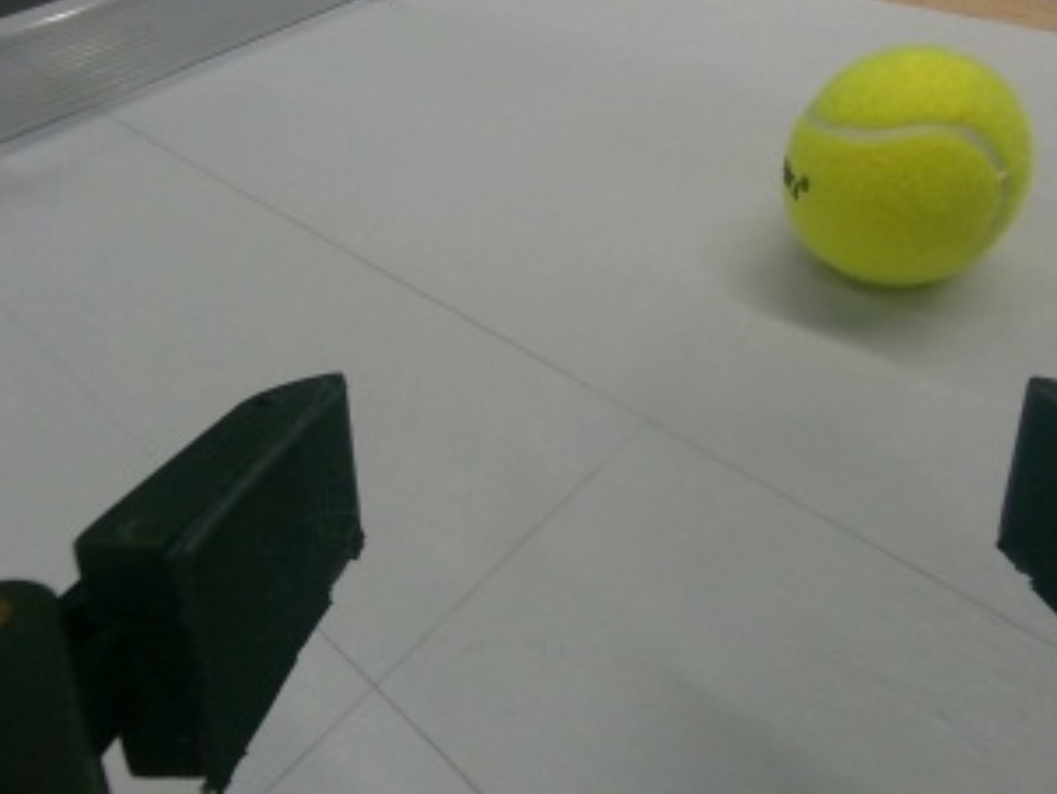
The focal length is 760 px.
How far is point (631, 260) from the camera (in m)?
0.257
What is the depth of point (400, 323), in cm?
24.3
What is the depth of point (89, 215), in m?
0.305
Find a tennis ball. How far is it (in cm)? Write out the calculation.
Location: (911, 138)
Opposite edges: (826, 86), (987, 247)
Size in pixels = √((987 - 826)² + (247 - 86)²) = 228 px
True size ≈ 6.2 cm
Depth = focal length · true size / size in pixels = 760 · 6.2 / 228 = 20.7 cm
